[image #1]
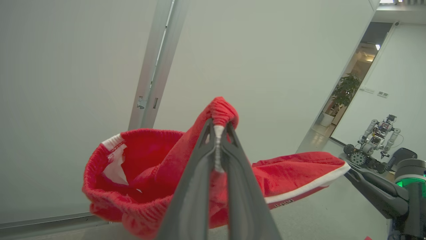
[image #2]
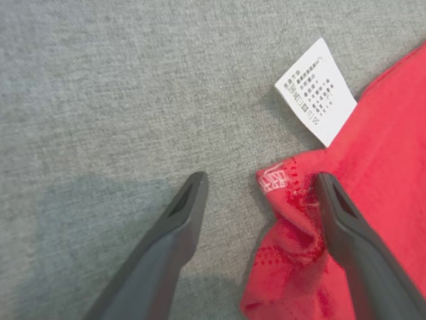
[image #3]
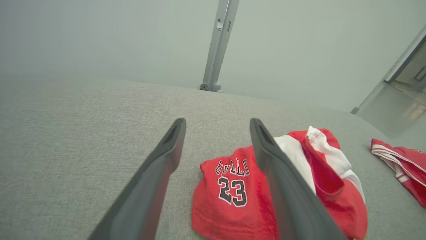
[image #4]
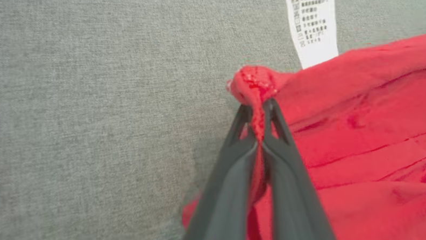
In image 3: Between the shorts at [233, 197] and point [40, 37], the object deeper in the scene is point [40, 37].
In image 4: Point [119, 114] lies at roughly 15.1 cm from the camera.
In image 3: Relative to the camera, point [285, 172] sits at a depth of 6.7 cm.
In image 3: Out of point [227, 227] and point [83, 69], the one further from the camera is point [83, 69].
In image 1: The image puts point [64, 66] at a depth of 34.6 cm.
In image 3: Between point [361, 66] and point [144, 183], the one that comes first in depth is point [144, 183].
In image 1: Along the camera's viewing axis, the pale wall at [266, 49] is 60.6 cm out.
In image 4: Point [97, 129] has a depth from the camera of 14.6 cm.
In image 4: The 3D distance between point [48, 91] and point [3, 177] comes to 4.4 cm.
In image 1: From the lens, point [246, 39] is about 54.8 cm away.
